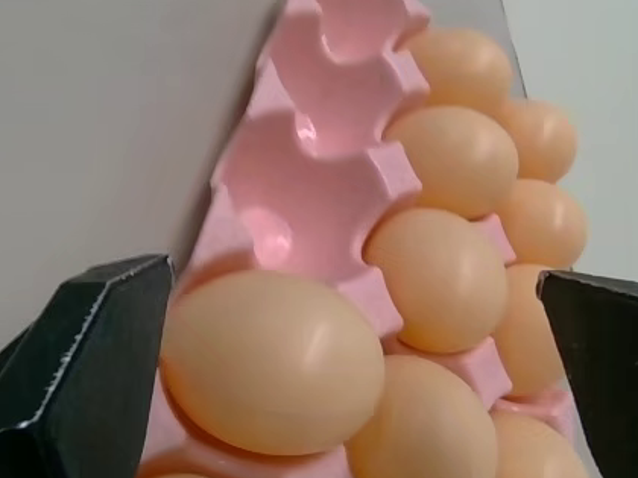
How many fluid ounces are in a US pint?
There are 16 US fluid ounces in a US pint.

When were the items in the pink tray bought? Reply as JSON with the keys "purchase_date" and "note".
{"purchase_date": null, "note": "The photo can't show when they were bought."}

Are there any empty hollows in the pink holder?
Yes, some of the hollows in the pink holder are empty.

Of the surface at (260, 93) and the egg at pixel (271, 361), which sits deeper in the scene?
The surface at (260, 93).

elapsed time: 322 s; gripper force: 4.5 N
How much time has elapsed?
322 s

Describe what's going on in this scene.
A pink tray holds rows of light brown eggs, with some empty spots along its left side. Two dark gripper fingers reach in from the left and right edges, on either side of the nearest eggs. The surroundings are plain and pale grey.

